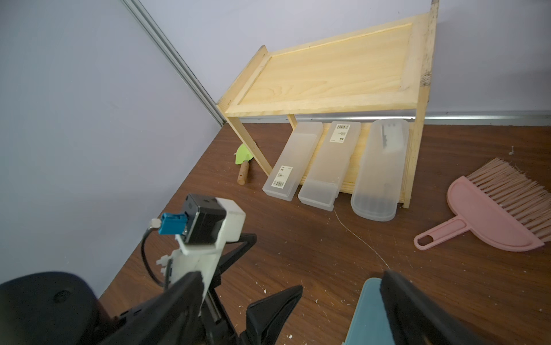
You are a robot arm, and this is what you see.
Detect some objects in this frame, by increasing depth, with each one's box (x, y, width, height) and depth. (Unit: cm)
1. wooden shelf rack: [217, 0, 222, 208], 24.0 cm
2. light blue plastic object: [344, 278, 51, 67], 27.1 cm
3. clear plastic container: [351, 119, 58, 102], 34.4 cm
4. clear plastic container: [298, 121, 63, 90], 39.7 cm
5. clear plastic container: [263, 122, 60, 79], 45.1 cm
6. green hand trowel: [235, 144, 18, 41], 64.4 cm

